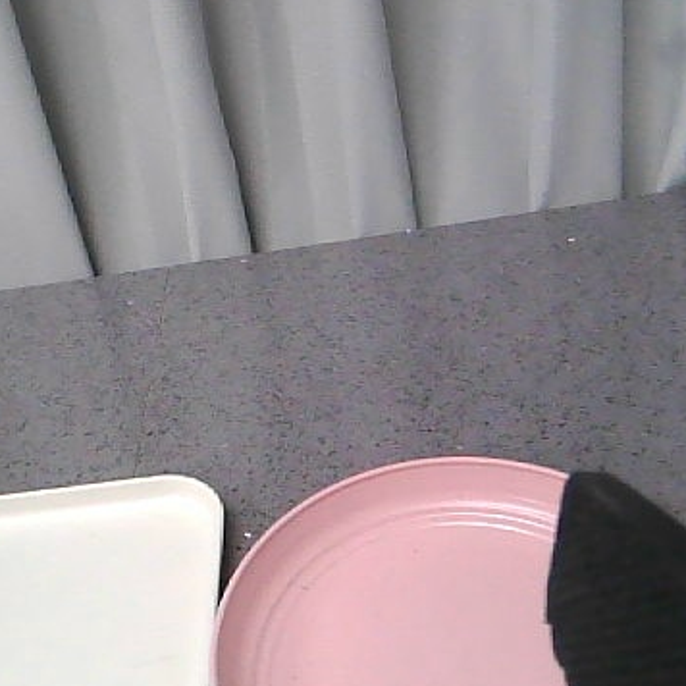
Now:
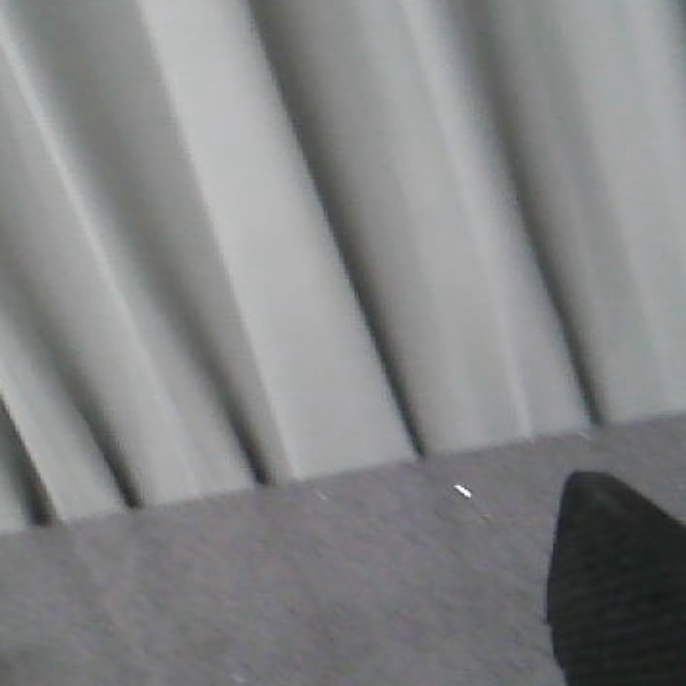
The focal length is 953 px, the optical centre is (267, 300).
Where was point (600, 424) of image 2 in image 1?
[257, 252]
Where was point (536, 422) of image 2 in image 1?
[204, 250]
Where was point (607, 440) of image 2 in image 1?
[261, 263]
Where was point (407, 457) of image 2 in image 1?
[83, 277]
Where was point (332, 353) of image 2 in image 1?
[11, 166]
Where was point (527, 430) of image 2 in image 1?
[195, 257]
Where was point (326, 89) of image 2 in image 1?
out of view
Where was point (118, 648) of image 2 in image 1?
out of view
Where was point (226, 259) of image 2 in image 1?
out of view
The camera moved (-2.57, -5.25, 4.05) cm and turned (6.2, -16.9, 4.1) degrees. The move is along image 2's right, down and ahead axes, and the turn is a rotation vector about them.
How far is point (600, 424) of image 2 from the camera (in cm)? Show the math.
Same point in image 1: (257, 252)
Lens distortion: small
Without the rotation = (257, 252) rotated by (-6.2, 16.9, -4.1) degrees = (546, 347)
Shift in y = 347 - 424 = -77 px
Pixels from centre = 347 - 300 = 47 px
Depth = (focal length · move down - pixels from centre · move ahead) / shift = (953 · (-5.25) - 47 · 4.05) / (-77) = (-5003.25 - 190.35) / (-77) = -5193.6 / (-77) = 67.4 cm
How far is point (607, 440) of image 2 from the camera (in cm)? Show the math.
Same point in image 1: (261, 263)
Lens distortion: small
Without the rotation = (261, 263) rotated by (-6.2, 16.9, -4.1) degrees = (551, 358)
Shift in y = 358 - 440 = -82 px
Pixels from centre = 358 - 300 = 58 px
Depth = (focal length · move down - pixels from centre · move ahead) / shift = (953 · (-5.25) - 58 · 4.05) / (-82) = (-5003.25 - 234.9) / (-82) = -5238.15 / (-82) = 63.9 cm
